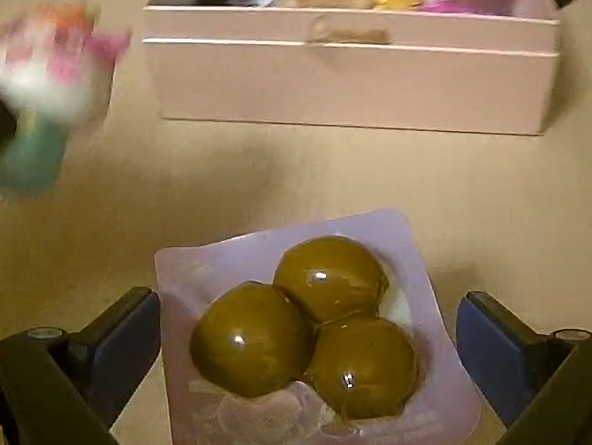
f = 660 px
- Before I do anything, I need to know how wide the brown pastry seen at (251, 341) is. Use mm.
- 24 millimeters
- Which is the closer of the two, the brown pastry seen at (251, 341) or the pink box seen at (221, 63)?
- The brown pastry
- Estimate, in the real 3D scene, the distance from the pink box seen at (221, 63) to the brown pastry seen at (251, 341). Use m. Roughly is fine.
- 0.20 meters
